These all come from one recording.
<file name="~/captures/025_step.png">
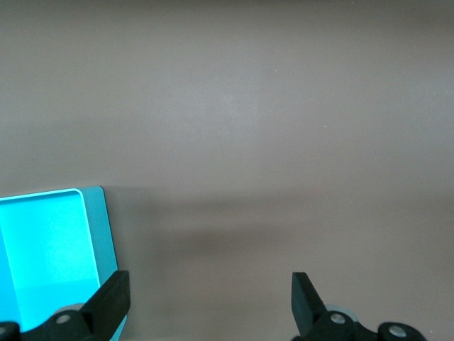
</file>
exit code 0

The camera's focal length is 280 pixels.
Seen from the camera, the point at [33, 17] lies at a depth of 539 millimeters.
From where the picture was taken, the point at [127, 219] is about 581 millimeters away.
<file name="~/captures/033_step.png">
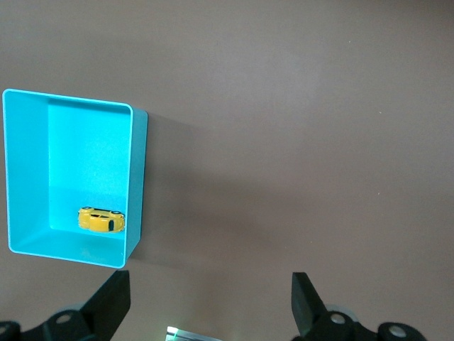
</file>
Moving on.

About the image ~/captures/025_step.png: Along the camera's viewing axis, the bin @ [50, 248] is 579 millimeters out.
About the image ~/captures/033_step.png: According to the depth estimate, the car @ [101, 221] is 596 millimeters from the camera.
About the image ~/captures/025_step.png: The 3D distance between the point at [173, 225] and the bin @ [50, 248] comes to 267 millimeters.
